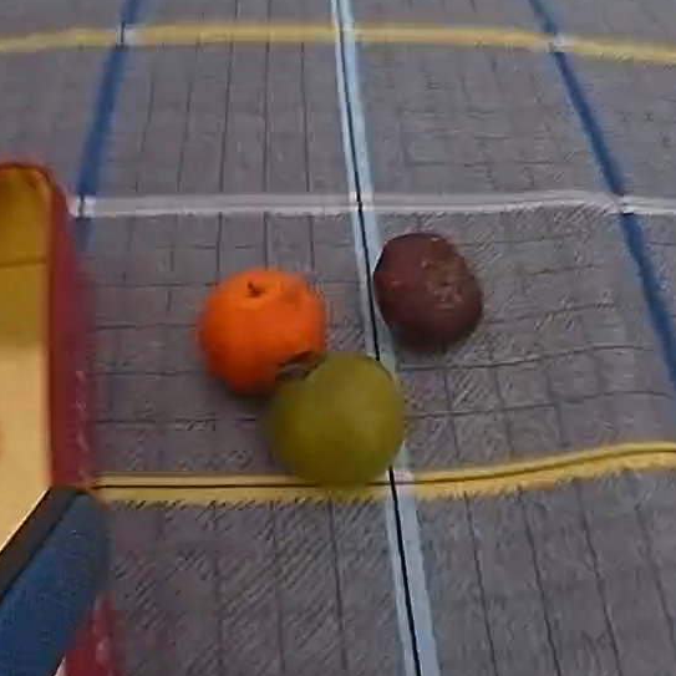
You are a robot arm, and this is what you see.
- Could you work out how the green fruit at 336,420 must move to reach the dark brown fruit at 427,289, in terms of the camera's left/right, up/down and forward/back?
Options: 1.0 inches to the left / 1.3 inches up / 1.4 inches forward | 1.0 inches to the right / 1.3 inches up / 1.4 inches forward | 1.0 inches to the left / 1.3 inches down / 1.4 inches forward | 1.0 inches to the right / 1.3 inches down / 1.4 inches forward
- 1.0 inches to the right / 1.3 inches up / 1.4 inches forward
- is the dark brown fruit at 427,289 too wide for a gripper opening of 2 inches?
Options: No | Yes
- No
- if the fingers only open to 0.63 inches, is the green fruit at 336,420 narrow enough for them?
Options: No | Yes
- No
